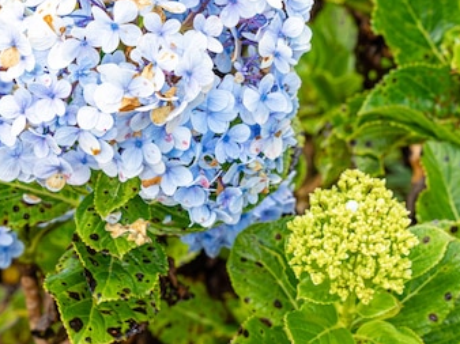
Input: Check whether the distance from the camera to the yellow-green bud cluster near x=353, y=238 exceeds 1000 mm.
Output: no
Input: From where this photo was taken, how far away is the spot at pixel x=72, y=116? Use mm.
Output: About 614 mm from the camera.
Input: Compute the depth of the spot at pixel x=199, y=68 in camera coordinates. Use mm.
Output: The camera is 611 mm from the spot at pixel x=199, y=68.
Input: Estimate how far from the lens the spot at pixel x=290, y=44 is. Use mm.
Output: That's 655 mm.
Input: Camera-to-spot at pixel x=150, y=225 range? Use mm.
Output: About 674 mm.
